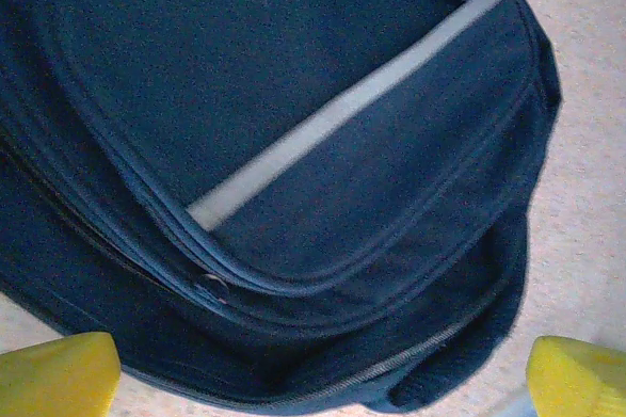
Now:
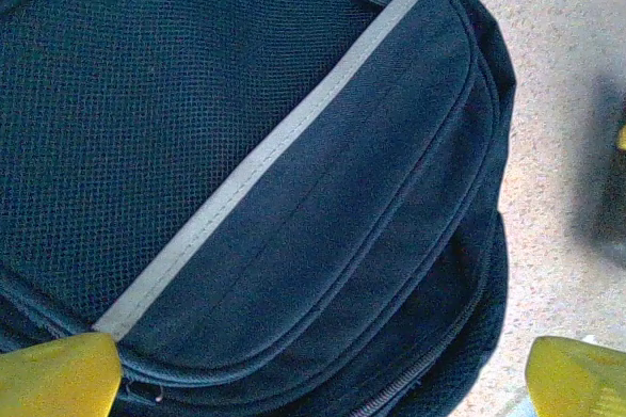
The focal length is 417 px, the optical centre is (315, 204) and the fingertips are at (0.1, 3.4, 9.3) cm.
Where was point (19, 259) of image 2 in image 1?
[136, 131]
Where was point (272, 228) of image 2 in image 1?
[349, 167]
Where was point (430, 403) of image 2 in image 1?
[447, 370]
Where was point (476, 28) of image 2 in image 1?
[537, 41]
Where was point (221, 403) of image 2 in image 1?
[277, 321]
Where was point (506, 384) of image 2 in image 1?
[499, 384]
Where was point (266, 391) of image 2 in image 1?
[317, 319]
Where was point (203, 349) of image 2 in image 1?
[275, 258]
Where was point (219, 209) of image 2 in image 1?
[309, 135]
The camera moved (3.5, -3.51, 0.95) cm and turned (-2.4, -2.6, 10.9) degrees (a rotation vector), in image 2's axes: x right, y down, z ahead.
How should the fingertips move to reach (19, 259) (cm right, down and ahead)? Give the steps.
Same point in image 1: (136, 131)
Lens distortion: small
Without the rotation = (136, 131) rotated by (2.4, 2.6, -10.9) degrees = (145, 148)
Parallax in x = 145 − 19 = 126 px
Pixels from centre = 145 − 315 = -170 px
Depth = (focal length × move right − pixels from centre × move ahead) ÷ parallax = (417 × 3.5 − (-170) × 0.95) ÷ 126 = (1459.5 − (-161.5)) ÷ 126 = 1621 ÷ 126 = 12.9 cm
Right of the camera = (x − centre x) × depth ÷ focal length = (19 − 315) × 12.9 ÷ 417 = -9.2 cm
Down from the camera = (y − centre y) × depth ÷ focal length = (259 − 204) × 12.9 ÷ 417 = 1.7 cm
From the fingertips = (right, down, depth) − fingertips = (-9.2, 1.7, 12.9) − (0.1, 3.4, 9.3) = (-9.3, -1.7, 3.6) cm
Between the fingers? no
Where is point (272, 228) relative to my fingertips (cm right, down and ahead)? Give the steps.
Same point in image 1: (349, 167)
Lens distortion: small
Without the rotation = (349, 167) rotated by (2.4, 2.6, -10.9) degrees = (359, 142)
Parallax in x = 359 − 272 = 87 px
Pixels from centre = 359 − 315 = 44 px
Depth = (focal length × move right − pixels from centre × move ahead) ÷ parallax = (417 × 3.5 − 44 × 0.95) ÷ 87 = (1459.5 − 41.8) ÷ 87 = 1417.7 ÷ 87 = 16.3 cm
Right of the camera = (x − centre x) × depth ÷ focal length = (272 − 315) × 16.3 ÷ 417 = -1.7 cm
Down from the camera = (y − centre y) × depth ÷ focal length = (228 − 204) × 16.3 ÷ 417 = 0.9 cm
From the fingertips = (right, down, depth) − fingertips = (-1.7, 0.9, 16.3) − (0.1, 3.4, 9.3) = (-1.8, -2.5, 7.0) cm
Between the fingers? no
